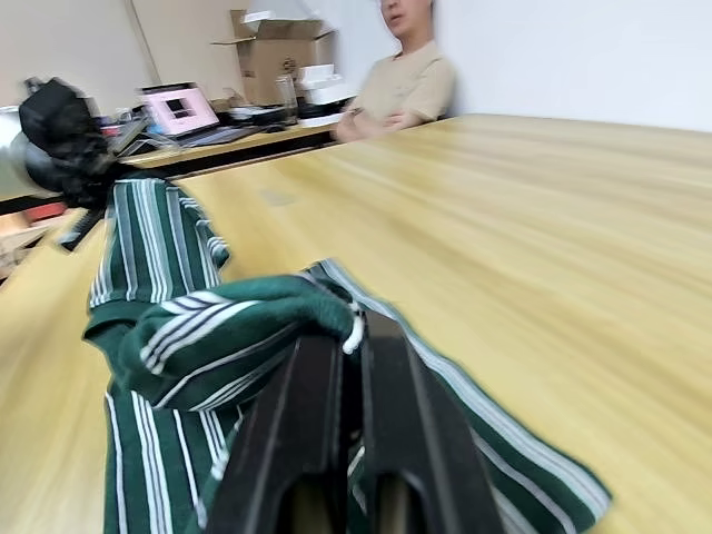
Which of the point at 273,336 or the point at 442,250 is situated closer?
the point at 273,336

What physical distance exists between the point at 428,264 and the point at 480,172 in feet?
0.975

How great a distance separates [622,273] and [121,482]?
0.391m

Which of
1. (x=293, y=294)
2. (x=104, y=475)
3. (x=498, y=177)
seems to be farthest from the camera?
(x=498, y=177)

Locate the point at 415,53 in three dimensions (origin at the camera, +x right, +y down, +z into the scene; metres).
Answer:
(0.188, -0.741, 1.061)

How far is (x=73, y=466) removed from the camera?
0.210m

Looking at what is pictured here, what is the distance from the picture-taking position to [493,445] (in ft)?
0.599

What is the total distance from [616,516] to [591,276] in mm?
202

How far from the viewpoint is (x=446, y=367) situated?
23.1cm

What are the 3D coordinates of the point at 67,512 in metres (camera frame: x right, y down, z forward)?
(-0.162, 0.125, 0.185)

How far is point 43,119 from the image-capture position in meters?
0.244

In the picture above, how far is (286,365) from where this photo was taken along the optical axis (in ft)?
0.229

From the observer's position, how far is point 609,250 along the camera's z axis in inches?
12.65

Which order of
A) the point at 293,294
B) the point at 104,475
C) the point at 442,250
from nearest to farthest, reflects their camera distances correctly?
the point at 293,294 → the point at 104,475 → the point at 442,250

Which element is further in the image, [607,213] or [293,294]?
[607,213]

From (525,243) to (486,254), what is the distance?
0.046m

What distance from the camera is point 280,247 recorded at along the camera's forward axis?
1.423 feet

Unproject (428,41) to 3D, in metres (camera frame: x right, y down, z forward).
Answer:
(0.227, -0.771, 1.050)

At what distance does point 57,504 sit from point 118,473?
0.153 ft

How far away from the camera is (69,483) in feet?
0.658

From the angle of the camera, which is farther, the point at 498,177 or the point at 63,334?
the point at 498,177

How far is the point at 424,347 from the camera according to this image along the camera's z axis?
0.823 ft

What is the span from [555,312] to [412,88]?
1025mm
